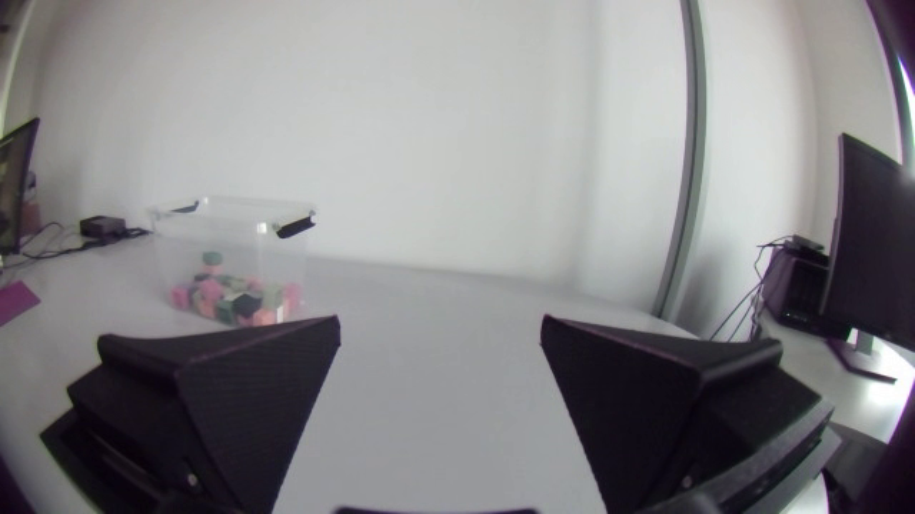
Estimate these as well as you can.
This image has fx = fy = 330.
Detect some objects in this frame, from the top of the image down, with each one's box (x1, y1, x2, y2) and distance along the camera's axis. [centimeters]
1. clear plastic container: [149, 197, 316, 327], 36.9 cm
2. colorful block: [199, 278, 223, 304], 38.6 cm
3. colorful block: [283, 283, 302, 316], 48.5 cm
4. colorful block: [170, 284, 192, 310], 39.0 cm
5. colorful block: [263, 284, 283, 310], 41.1 cm
6. colorful block: [193, 291, 216, 318], 39.7 cm
7. colorful block: [233, 294, 262, 318], 39.7 cm
8. colorful block: [216, 300, 236, 326], 40.2 cm
9. colorful block: [252, 308, 276, 327], 40.7 cm

